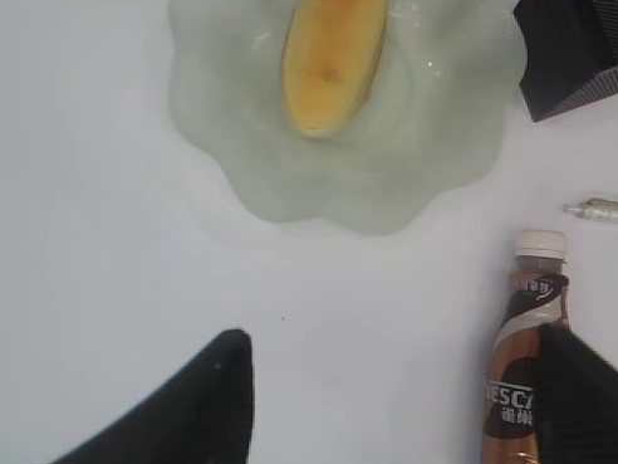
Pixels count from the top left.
remaining stroke from the jaw tips to the white cap ... 0.252 m
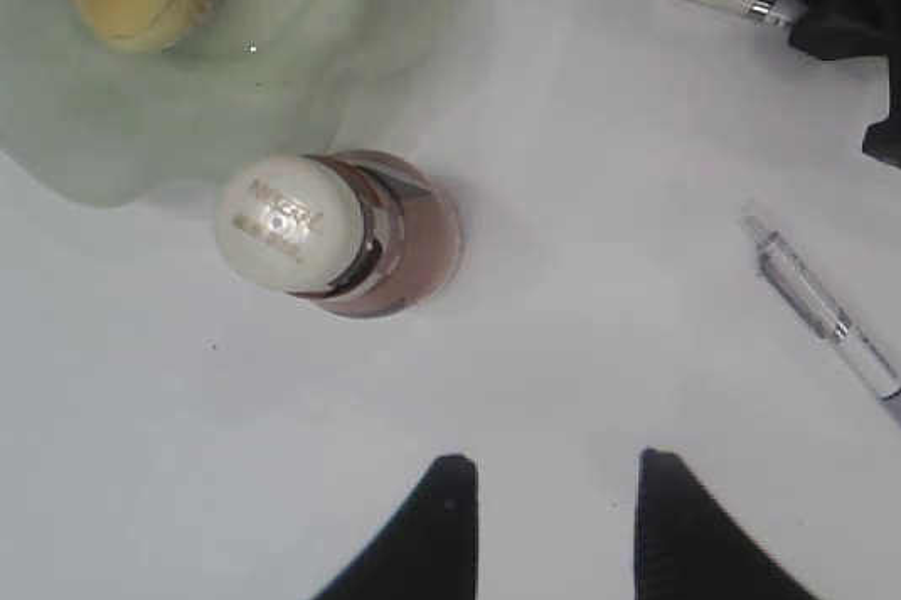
remaining stroke from the jaw tips to the silver pen at (787, 273) ... 0.227 m
